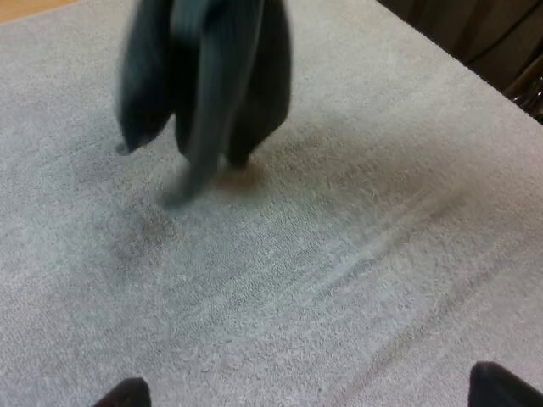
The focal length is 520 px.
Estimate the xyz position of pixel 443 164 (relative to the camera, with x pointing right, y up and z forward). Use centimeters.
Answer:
(15.7, 4.7, 50.4)

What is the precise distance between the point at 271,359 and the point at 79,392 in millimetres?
127

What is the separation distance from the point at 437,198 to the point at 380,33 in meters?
0.222

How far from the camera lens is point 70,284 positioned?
14.32 inches

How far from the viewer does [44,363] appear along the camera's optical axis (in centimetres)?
33.4

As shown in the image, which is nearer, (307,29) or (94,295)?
(94,295)

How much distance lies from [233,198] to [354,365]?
16.2 centimetres

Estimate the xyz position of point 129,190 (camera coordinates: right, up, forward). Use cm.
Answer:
(-12.1, 1.8, 41.2)

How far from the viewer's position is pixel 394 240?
444 millimetres

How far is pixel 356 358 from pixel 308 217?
0.122 meters

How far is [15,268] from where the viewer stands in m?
0.361

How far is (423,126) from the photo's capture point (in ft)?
1.724

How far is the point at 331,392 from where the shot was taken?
0.365m

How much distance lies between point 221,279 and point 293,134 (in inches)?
6.43

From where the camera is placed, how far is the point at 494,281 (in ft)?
1.455

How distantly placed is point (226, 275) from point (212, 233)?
37 mm

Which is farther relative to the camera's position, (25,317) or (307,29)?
(307,29)

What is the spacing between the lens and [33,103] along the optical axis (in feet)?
1.427

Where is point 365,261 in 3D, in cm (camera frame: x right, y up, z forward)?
(7.0, -4.0, 42.7)

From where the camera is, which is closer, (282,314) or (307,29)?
(282,314)

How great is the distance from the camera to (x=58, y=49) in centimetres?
47.0
